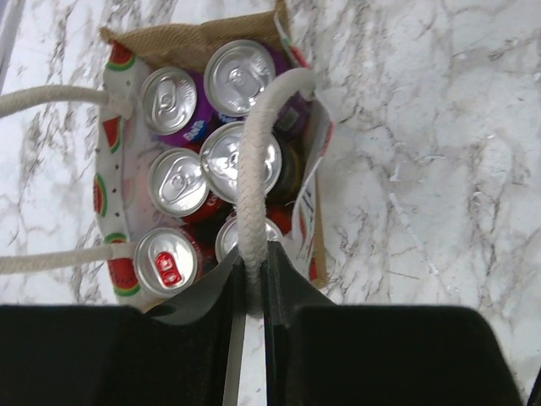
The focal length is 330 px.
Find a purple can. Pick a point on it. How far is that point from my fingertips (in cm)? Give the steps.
Where the fingertips would meet: pixel (257, 248), depth ≈ 14.9 cm
Purple can: pixel (177, 109), depth ≈ 26.1 cm
Ahead = object depth − fingertip depth = 26.1 − 14.9 = 11.2 cm
Right of the fingertips ≈ -6.8 cm
Down from the fingertips ≈ -9.6 cm
Straight-line distance = √(ahead² + right² + down²) = √(11.2² + (-6.8)² + (-9.6)²) = 16.2 cm
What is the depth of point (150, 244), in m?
0.245
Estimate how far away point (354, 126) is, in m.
0.341
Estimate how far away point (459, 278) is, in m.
0.317
